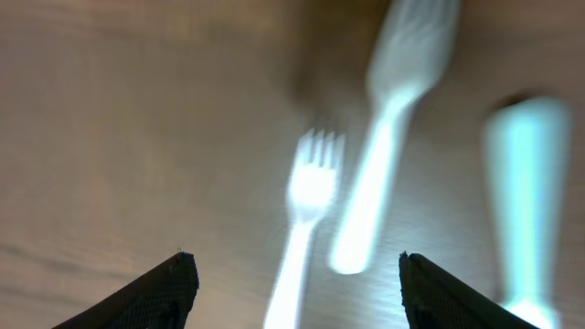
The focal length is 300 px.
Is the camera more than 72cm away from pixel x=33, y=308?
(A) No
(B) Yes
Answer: A
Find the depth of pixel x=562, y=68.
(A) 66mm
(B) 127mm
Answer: B
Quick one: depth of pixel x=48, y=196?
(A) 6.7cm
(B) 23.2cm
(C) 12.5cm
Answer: B
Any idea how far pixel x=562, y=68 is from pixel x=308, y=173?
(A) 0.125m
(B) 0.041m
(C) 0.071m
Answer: A
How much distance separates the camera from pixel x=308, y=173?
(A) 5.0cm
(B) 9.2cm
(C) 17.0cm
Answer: C
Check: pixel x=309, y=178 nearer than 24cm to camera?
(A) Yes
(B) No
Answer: A
